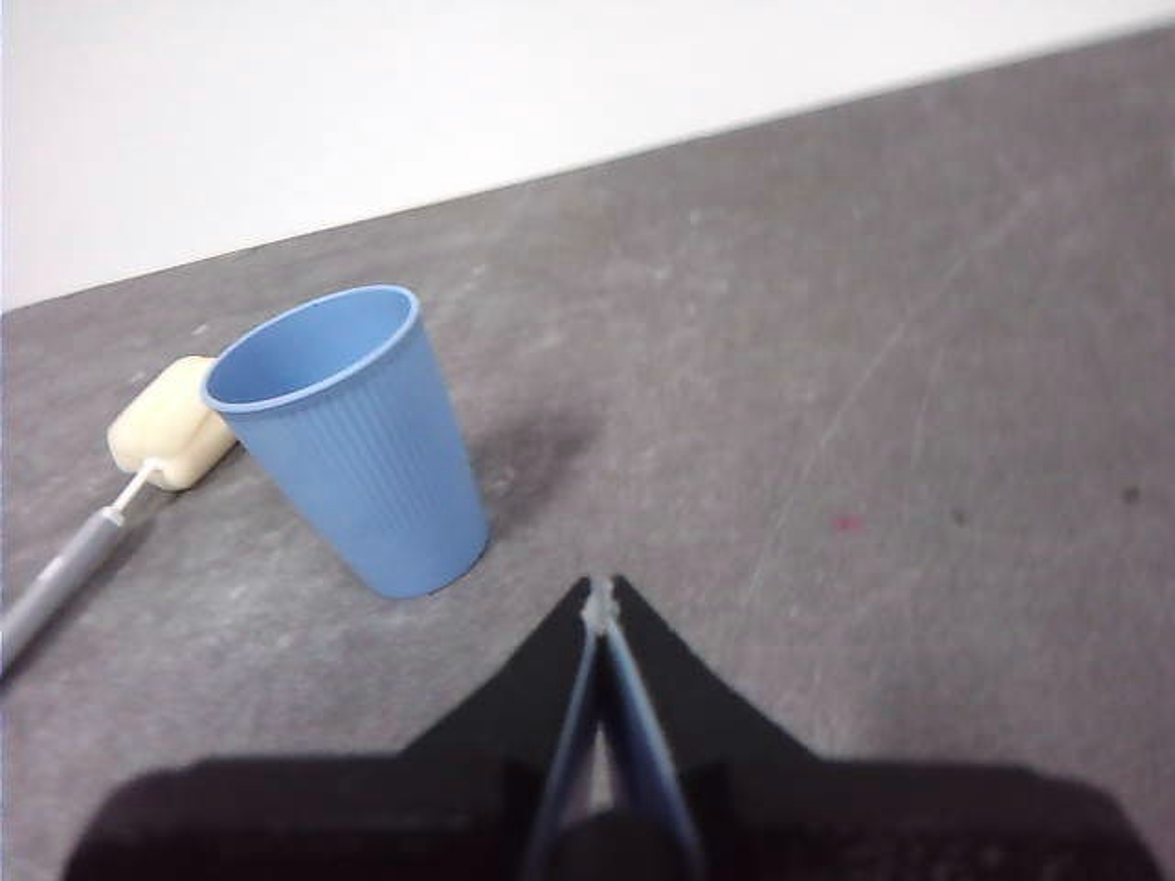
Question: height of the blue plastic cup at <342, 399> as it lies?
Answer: About 10.4 cm

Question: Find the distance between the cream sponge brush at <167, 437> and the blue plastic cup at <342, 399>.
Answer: About 22.5 cm

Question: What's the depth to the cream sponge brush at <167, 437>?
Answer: About 44.2 cm

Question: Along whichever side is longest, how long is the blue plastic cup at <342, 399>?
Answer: About 12.0 cm

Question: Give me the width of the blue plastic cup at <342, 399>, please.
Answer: About 6.8 cm

